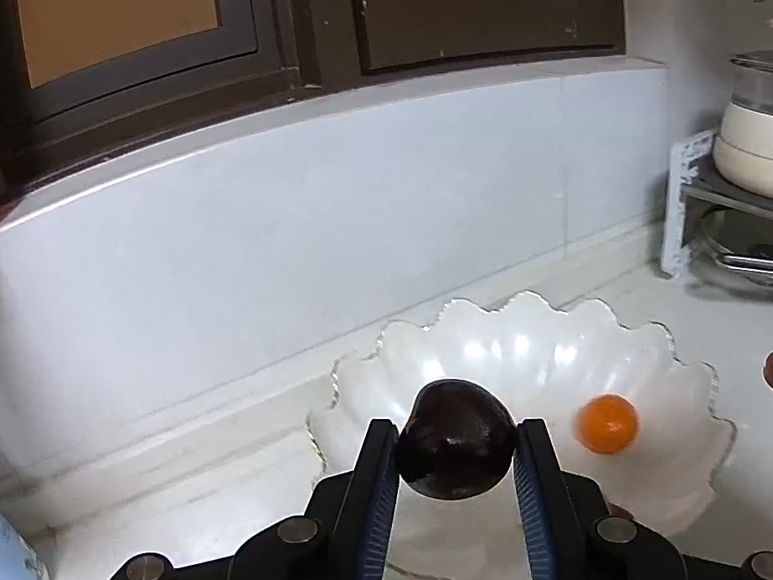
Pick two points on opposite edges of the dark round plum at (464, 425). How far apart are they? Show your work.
Actual size ≈ 2.8 cm
Edge pixels: (435, 498), (481, 387)
Size in pixels = √((481 − 435)² + (498 − 387)²) = 120 px
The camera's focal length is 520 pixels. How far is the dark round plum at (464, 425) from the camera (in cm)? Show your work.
Distance from the camera = focal length × actual size ÷ size in pixels = 520 × 2.8 ÷ 120 = 12.1 cm
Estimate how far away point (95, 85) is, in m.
0.35
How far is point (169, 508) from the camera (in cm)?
34.9
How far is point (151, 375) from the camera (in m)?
0.35
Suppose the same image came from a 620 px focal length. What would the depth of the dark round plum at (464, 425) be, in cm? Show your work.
Distance from the camera = focal length × actual size ÷ size in pixels = 620 × 2.8 ÷ 120 = 14.5 cm
